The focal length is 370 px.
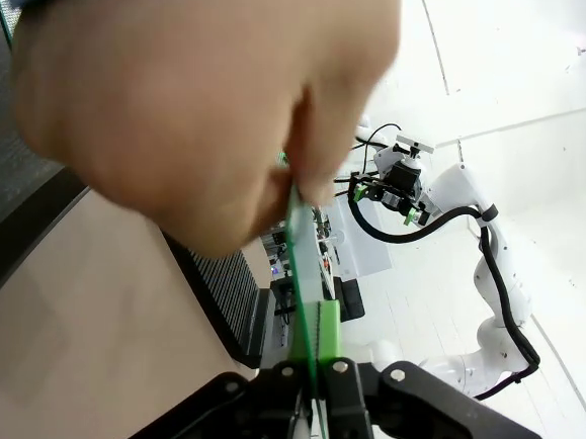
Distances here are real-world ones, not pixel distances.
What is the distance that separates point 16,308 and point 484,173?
500.6cm

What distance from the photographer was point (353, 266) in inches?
104.91

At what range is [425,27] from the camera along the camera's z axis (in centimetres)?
350.6

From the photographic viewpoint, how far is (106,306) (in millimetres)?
308

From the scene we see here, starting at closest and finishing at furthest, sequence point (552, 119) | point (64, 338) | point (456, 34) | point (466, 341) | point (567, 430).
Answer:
point (64, 338)
point (567, 430)
point (466, 341)
point (456, 34)
point (552, 119)

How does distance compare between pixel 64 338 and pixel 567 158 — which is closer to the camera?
pixel 64 338

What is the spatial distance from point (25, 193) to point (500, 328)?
91.9 centimetres

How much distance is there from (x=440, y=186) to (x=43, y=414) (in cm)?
77.7

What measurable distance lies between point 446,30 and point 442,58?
33.0 centimetres

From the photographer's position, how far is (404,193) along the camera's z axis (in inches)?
25.87

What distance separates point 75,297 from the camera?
27.1 centimetres

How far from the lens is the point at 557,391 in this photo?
2.36 m

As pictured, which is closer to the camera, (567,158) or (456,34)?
(456,34)

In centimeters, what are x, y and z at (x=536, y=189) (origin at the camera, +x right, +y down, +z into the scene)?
(348.9, -43.2, 443.9)

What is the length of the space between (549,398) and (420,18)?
13.096ft

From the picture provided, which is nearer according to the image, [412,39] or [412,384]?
[412,384]

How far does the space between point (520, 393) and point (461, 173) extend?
9.682 ft

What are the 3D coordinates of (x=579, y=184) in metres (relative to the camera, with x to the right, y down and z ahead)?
(4.351, -0.538, 4.353)

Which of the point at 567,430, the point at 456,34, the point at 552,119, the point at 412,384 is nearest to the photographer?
the point at 412,384

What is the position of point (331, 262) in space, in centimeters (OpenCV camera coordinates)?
(28.6, 31.9, 270.7)

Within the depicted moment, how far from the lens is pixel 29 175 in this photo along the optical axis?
0.25 metres

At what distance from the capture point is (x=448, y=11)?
3.40 metres

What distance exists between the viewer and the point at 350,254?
8.680ft
